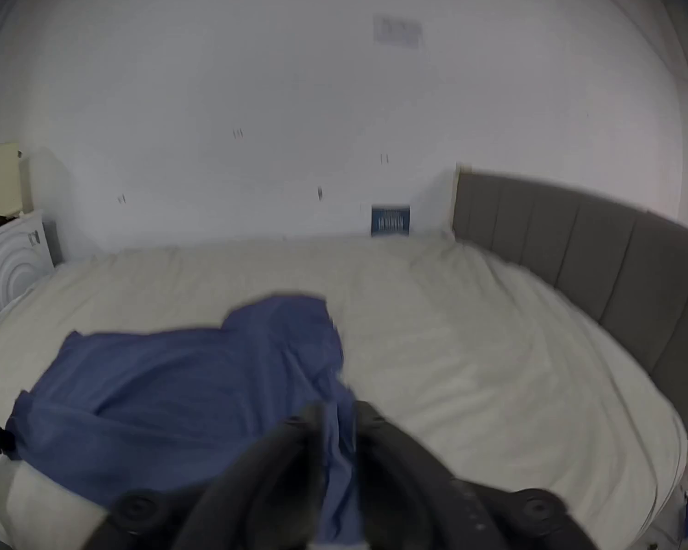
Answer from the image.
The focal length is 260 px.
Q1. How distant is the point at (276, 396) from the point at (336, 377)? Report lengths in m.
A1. 0.086 metres

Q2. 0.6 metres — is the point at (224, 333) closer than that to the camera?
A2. yes

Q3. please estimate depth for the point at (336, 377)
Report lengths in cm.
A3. 34.2 centimetres

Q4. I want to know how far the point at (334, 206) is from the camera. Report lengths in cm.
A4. 108.2 centimetres

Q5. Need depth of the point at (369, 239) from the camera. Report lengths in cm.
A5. 95.7 centimetres

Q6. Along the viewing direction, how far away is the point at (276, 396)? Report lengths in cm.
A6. 31.2 centimetres

